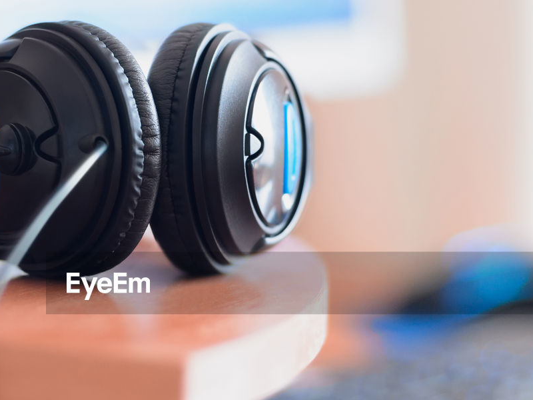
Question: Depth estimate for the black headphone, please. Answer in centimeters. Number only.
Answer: 33.9

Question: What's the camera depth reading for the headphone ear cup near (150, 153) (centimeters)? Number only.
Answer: 34.6

